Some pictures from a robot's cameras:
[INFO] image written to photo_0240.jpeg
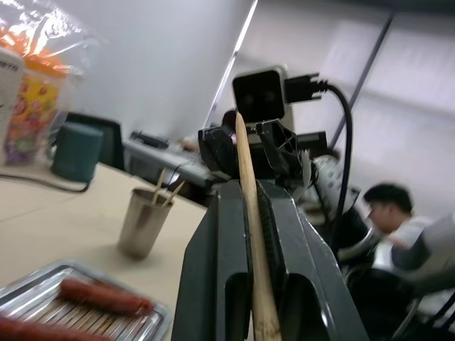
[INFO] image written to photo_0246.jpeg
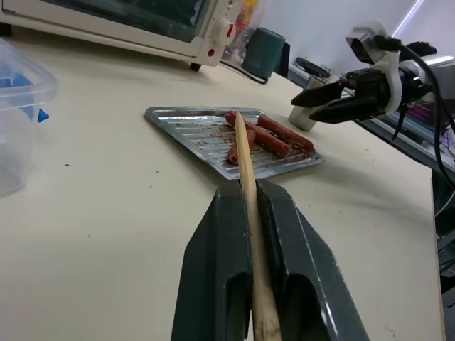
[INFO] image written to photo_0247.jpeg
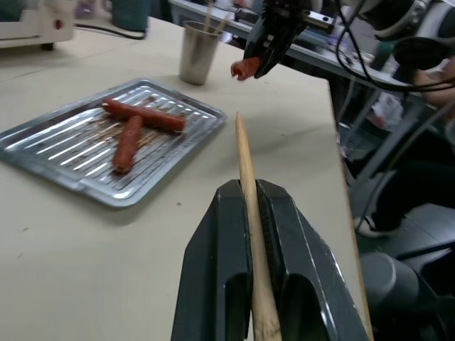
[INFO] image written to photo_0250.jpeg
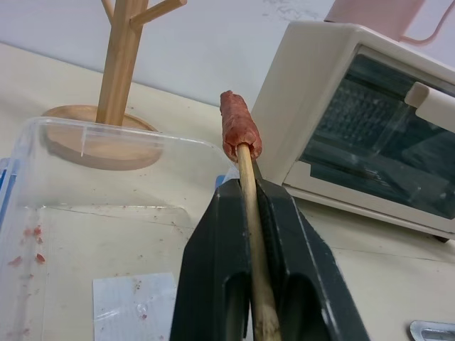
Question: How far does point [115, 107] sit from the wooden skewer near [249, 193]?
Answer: 25.5 centimeters

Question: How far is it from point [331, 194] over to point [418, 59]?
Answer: 14.9 centimeters

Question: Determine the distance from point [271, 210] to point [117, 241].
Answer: 16.9 centimeters

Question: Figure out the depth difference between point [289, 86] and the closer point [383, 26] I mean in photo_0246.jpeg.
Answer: 43.0 centimeters

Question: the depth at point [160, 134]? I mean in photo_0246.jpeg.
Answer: 27.0 centimeters

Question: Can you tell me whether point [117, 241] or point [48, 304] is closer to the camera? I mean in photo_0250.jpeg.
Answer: point [48, 304]

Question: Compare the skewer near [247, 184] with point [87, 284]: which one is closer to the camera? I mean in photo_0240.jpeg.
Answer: the skewer near [247, 184]

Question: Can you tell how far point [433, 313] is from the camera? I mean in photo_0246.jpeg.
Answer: 23.2 centimeters

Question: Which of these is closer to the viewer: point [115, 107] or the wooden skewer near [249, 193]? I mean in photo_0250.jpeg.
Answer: the wooden skewer near [249, 193]

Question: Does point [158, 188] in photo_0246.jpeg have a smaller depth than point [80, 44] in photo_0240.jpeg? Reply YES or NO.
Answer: YES

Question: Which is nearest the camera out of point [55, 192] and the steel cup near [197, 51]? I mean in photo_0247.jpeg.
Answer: point [55, 192]

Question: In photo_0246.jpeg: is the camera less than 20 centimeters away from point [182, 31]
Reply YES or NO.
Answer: NO

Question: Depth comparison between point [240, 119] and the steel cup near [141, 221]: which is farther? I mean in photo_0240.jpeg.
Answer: the steel cup near [141, 221]

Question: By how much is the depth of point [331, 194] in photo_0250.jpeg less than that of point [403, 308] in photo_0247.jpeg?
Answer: 5.9 centimeters

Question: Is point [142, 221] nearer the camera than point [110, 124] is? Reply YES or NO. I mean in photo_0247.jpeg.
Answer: YES

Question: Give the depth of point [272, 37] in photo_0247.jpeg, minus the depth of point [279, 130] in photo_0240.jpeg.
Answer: 13.8 centimeters

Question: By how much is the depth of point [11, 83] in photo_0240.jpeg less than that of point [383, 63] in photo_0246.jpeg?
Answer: 6.3 centimeters

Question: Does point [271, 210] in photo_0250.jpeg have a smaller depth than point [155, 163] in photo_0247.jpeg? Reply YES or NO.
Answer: YES

